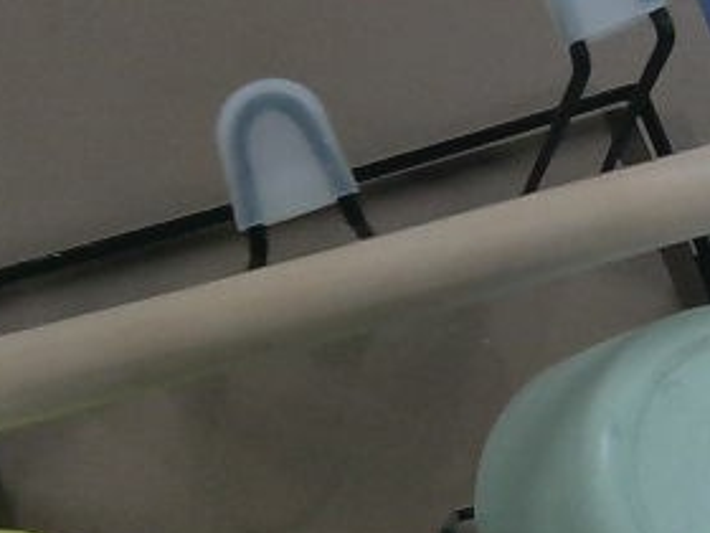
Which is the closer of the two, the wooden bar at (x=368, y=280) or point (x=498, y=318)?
The wooden bar at (x=368, y=280).
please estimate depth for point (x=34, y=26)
38.3 cm.
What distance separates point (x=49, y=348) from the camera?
17.7 cm.
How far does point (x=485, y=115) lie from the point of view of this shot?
37.1 cm.
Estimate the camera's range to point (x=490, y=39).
37.6 cm.
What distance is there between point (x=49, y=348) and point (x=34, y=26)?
23.1 cm.
